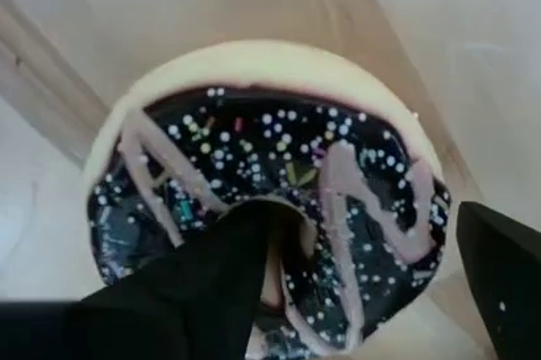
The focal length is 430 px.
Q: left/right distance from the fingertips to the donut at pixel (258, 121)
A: 2.3 cm left
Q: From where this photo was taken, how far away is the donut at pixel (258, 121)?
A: 8.4 cm
